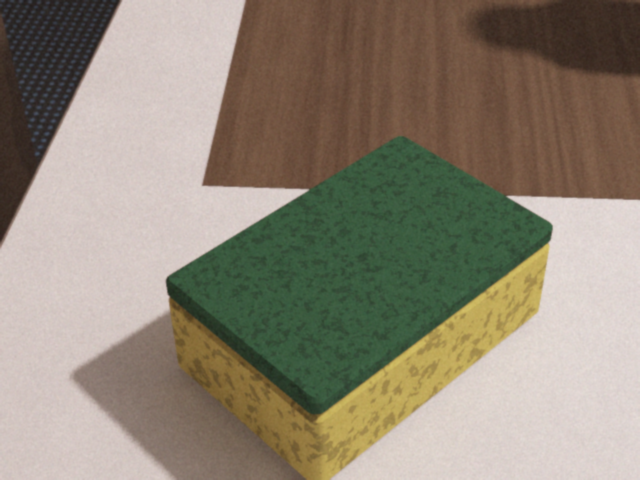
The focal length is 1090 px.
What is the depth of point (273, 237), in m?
0.29
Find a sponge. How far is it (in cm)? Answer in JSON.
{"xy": [357, 302], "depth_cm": 27.0}
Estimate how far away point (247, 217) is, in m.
0.35
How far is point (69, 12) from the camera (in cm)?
226.9
